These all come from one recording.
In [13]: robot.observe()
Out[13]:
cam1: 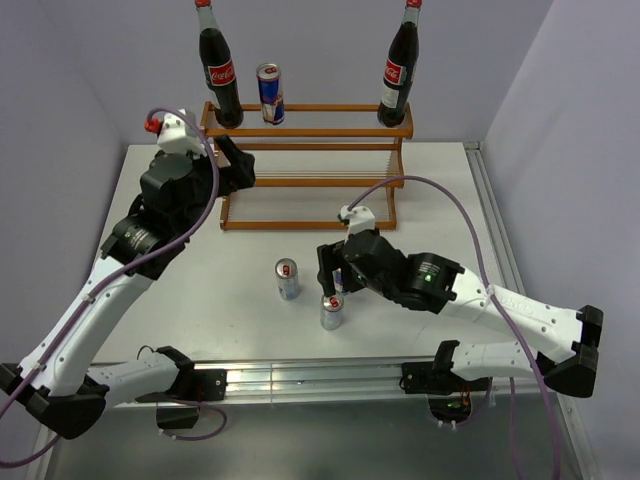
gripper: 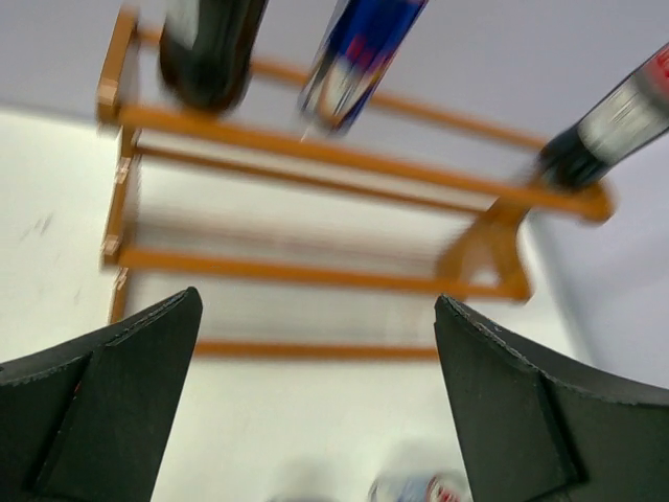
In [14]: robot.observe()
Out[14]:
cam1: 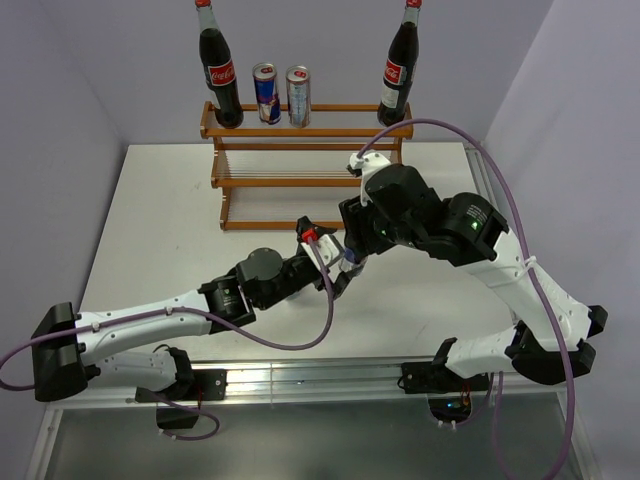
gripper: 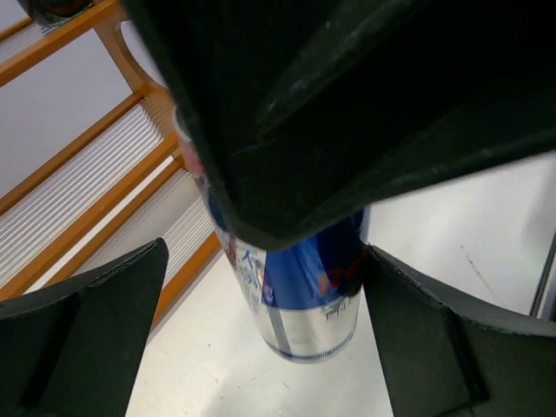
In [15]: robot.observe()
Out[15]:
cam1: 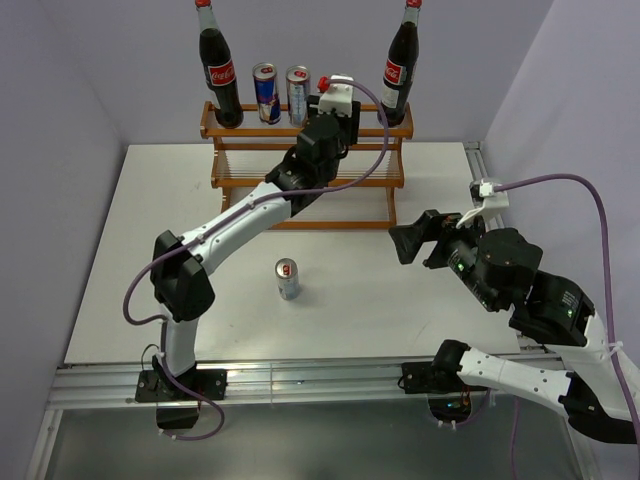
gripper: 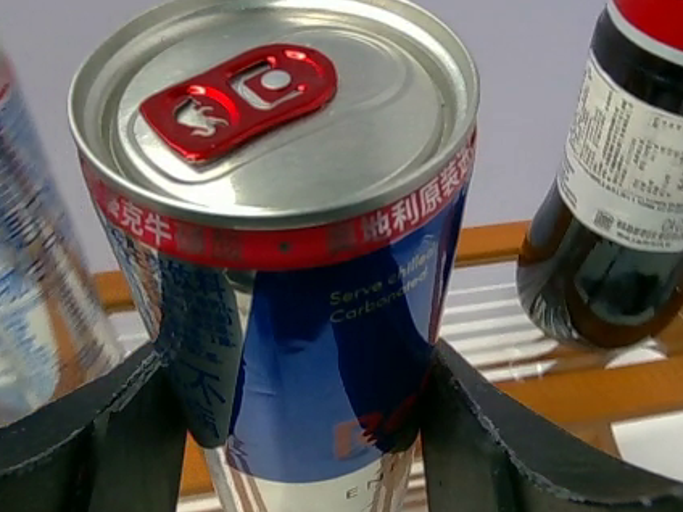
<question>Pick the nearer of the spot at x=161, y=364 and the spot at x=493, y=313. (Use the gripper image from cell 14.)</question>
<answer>the spot at x=493, y=313</answer>
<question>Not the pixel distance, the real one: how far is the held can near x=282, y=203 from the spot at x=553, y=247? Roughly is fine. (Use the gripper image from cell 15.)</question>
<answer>19 cm</answer>
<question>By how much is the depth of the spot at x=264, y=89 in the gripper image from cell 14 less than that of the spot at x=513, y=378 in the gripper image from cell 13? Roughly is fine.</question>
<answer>4 cm</answer>
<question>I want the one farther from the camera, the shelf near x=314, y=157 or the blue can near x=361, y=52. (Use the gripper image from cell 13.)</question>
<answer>the shelf</answer>
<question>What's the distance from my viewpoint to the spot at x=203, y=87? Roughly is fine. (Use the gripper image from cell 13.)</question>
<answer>28 cm</answer>
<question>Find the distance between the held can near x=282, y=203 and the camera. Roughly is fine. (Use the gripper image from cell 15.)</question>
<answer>7 cm</answer>
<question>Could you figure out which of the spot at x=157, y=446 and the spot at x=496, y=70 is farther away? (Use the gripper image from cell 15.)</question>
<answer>the spot at x=496, y=70</answer>
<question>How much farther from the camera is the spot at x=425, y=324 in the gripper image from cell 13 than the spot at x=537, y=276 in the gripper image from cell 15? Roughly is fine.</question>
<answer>40 cm</answer>
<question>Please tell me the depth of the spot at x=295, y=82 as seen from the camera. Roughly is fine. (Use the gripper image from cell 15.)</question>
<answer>8 cm</answer>
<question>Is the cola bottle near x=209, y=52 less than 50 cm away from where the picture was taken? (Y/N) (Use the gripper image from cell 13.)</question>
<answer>Y</answer>
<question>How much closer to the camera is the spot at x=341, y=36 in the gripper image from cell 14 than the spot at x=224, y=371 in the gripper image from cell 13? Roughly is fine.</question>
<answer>46 cm</answer>
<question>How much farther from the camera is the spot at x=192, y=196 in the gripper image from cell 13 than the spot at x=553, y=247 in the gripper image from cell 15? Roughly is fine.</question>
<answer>34 cm</answer>
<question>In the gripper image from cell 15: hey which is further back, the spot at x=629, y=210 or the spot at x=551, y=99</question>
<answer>the spot at x=551, y=99</answer>
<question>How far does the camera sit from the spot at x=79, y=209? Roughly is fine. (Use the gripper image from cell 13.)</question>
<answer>53 cm</answer>
